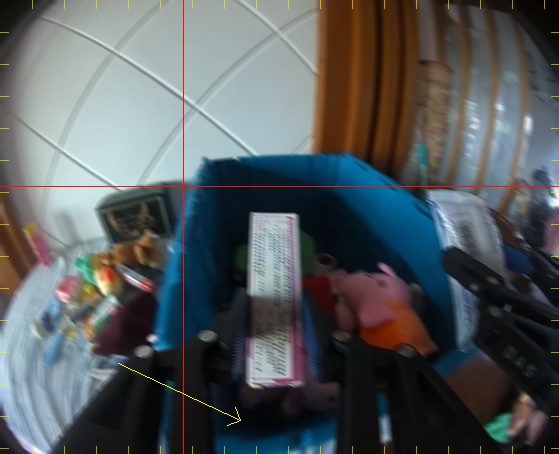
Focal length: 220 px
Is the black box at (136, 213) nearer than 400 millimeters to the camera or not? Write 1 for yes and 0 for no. 0
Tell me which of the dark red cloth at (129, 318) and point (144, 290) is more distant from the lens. Point (144, 290).
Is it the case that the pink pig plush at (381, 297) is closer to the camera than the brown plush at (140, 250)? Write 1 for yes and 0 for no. 1
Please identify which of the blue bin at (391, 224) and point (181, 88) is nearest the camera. The blue bin at (391, 224).
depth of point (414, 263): 343 millimeters.
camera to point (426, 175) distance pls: 918 millimeters.
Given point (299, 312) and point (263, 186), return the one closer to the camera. Point (299, 312).
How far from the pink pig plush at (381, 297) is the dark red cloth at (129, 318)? 513 millimeters.
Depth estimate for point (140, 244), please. 545 millimeters.
